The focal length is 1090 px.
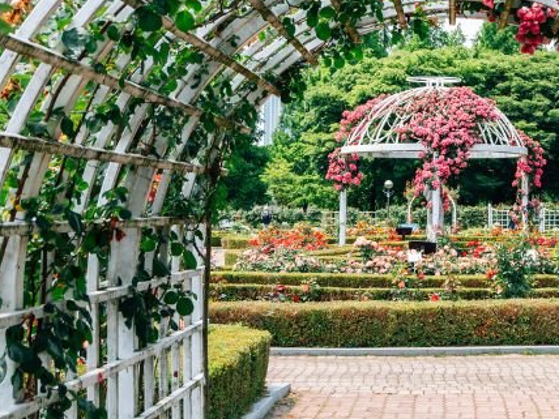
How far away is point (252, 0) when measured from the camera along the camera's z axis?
12.5 ft

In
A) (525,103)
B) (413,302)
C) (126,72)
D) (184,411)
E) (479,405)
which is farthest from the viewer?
(525,103)

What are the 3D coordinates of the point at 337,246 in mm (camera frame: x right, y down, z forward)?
(1181, 742, 22244)

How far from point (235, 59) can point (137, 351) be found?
1.36 meters

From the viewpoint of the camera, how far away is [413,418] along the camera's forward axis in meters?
9.55

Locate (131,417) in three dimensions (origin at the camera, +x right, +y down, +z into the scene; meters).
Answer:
(-0.58, 0.82, 4.41)

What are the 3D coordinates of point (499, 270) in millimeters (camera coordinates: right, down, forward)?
(3101, 869, 15306)

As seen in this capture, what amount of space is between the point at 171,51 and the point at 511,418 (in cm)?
619

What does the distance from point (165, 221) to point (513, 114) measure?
31695 millimetres

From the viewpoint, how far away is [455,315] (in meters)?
13.6

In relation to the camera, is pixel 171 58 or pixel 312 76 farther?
pixel 312 76

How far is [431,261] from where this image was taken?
1711 centimetres

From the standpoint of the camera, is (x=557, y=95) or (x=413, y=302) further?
(x=557, y=95)

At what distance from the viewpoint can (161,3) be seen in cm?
327

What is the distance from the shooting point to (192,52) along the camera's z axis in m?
4.09

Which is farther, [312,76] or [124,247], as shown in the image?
[312,76]

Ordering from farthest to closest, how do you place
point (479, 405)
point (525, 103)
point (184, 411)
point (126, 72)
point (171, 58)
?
1. point (525, 103)
2. point (479, 405)
3. point (184, 411)
4. point (171, 58)
5. point (126, 72)

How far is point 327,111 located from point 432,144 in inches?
742

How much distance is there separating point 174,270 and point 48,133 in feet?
7.00

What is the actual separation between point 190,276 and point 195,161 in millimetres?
583

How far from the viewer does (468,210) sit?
32.3 metres

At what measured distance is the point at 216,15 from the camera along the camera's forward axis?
4022 millimetres

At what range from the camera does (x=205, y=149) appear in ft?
17.6
